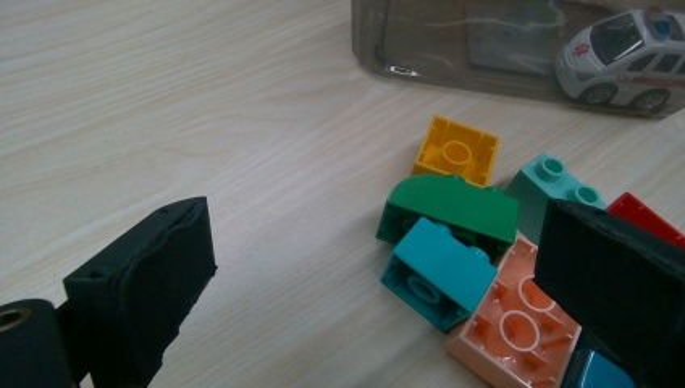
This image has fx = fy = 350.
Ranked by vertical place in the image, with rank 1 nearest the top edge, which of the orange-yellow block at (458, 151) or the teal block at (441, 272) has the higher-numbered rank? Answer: the teal block
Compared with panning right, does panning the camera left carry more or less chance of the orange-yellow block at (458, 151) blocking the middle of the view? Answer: less
